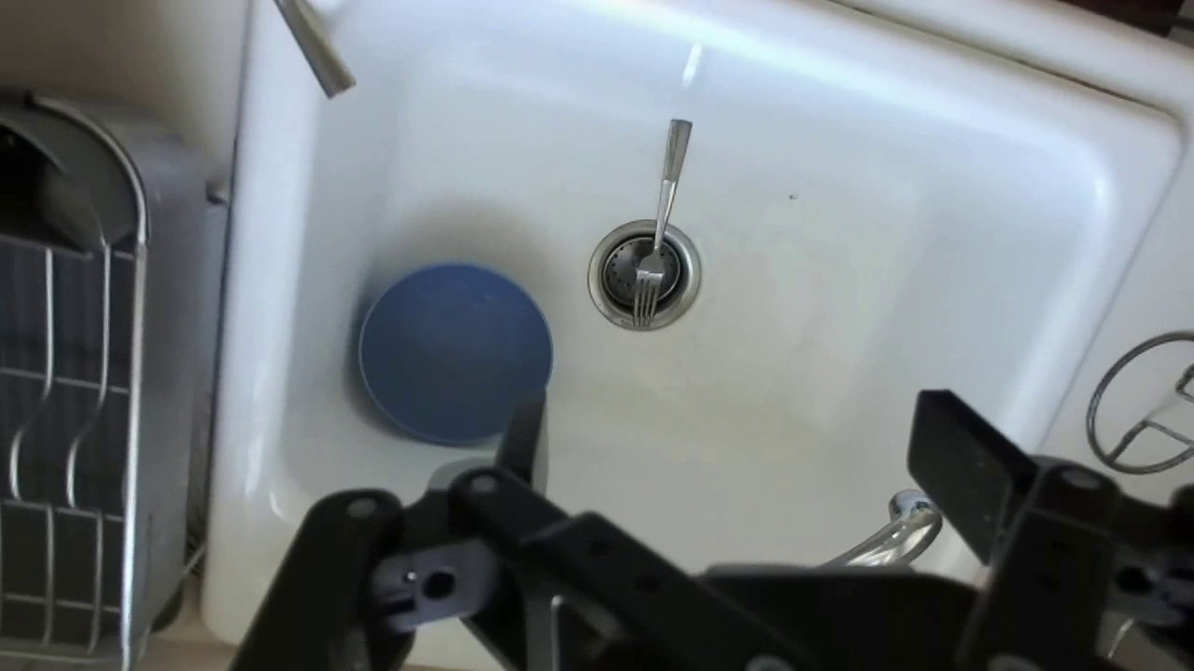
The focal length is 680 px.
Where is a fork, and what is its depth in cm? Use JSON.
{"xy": [648, 273], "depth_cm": 68.4}
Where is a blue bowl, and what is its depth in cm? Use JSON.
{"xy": [453, 348], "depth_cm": 61.8}
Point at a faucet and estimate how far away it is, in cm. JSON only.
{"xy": [897, 543], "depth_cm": 39.2}
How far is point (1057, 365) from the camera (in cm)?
57.9
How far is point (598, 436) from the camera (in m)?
0.70
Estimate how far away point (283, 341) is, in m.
0.46
